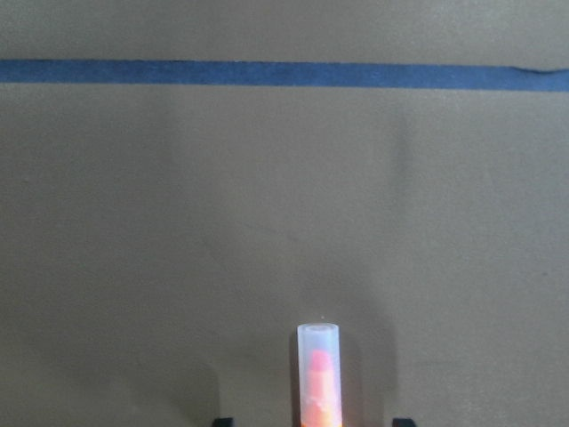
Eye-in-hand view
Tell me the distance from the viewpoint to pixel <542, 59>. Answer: Maybe 16.7 cm.
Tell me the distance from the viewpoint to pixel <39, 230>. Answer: Maybe 16.8 cm.
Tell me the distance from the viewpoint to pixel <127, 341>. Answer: Maybe 16.5 cm.
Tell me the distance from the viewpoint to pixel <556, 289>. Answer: Maybe 16.2 cm.
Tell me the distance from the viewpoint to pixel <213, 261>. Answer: Maybe 16.6 cm.
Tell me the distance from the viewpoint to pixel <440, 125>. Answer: Maybe 16.7 cm.
